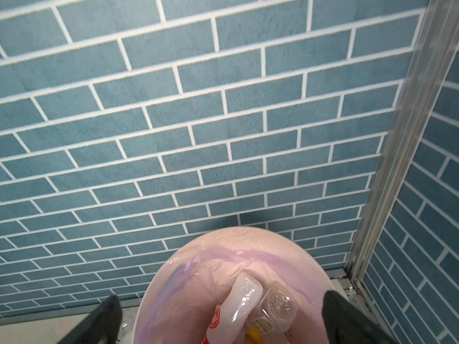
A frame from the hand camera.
On the horizontal axis of the image, the gripper is positioned relative to the white bottle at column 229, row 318 on the left.
The sideways direction that takes the gripper toward the yellow cap at column 253, row 333 is right.
